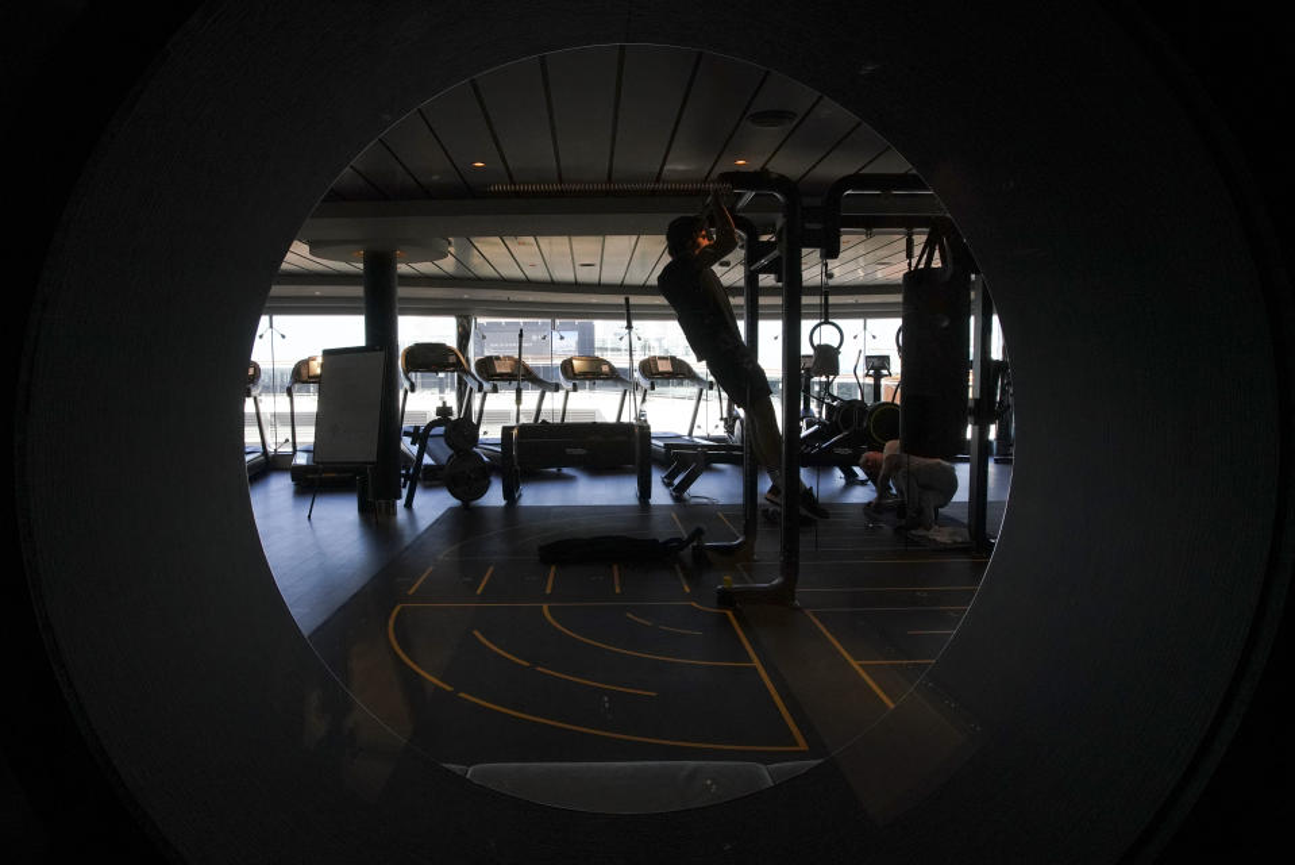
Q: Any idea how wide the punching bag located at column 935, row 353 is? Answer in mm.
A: 364 millimetres
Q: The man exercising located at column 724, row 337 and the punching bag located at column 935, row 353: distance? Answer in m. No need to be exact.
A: 1.24 metres
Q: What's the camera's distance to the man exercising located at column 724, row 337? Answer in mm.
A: 4743 millimetres
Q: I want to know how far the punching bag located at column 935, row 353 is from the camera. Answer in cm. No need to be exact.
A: 405 centimetres
